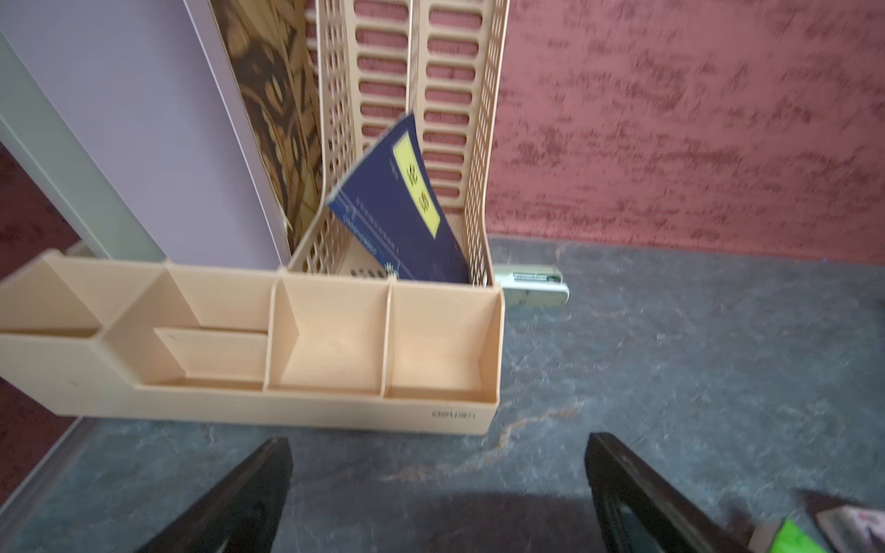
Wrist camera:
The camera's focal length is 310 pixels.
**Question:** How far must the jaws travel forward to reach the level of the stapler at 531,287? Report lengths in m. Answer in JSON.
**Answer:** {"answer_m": 0.238}

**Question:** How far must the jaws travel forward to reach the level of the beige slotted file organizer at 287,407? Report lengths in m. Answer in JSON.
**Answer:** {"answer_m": 0.091}

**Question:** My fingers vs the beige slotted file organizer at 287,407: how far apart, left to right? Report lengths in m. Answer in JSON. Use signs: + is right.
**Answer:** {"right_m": -0.105}

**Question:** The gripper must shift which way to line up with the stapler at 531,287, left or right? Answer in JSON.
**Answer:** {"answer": "right"}

